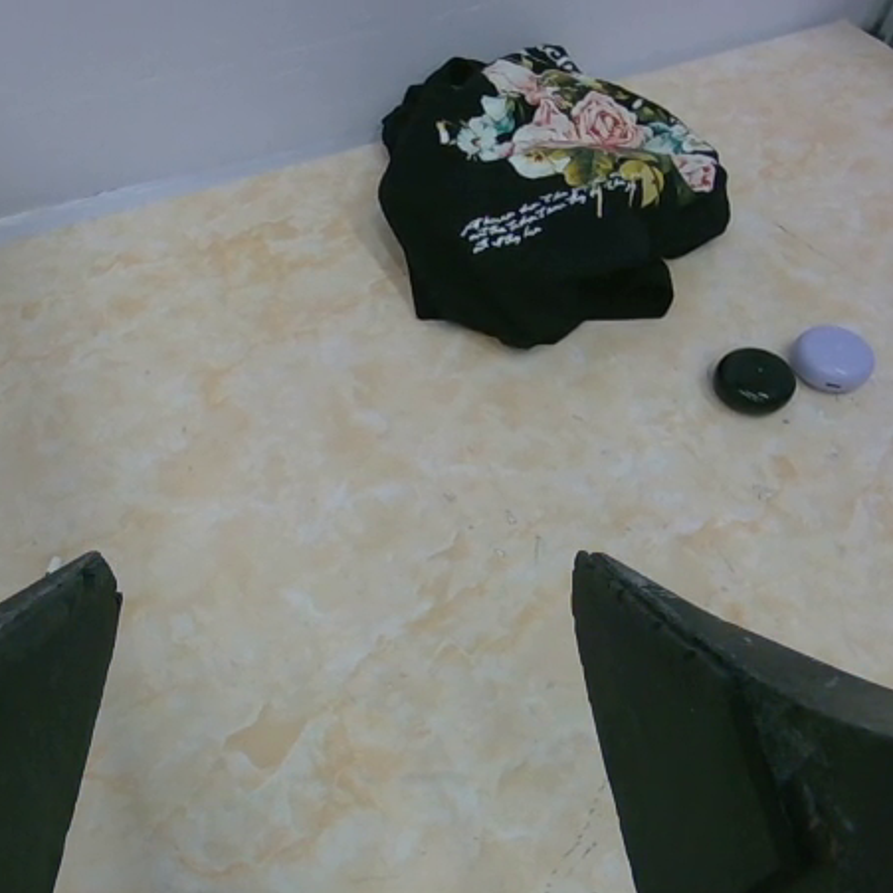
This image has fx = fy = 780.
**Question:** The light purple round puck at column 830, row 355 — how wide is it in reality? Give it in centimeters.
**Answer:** 4.7 cm

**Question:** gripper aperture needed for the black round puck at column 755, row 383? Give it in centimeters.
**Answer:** 4.9 cm

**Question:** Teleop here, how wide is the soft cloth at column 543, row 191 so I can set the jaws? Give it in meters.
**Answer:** 0.251 m

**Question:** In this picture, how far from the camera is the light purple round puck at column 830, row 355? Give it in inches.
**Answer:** 19.6 in

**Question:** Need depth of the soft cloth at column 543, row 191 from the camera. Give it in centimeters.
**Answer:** 52.1 cm

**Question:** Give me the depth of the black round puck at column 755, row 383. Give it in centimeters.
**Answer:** 48.7 cm

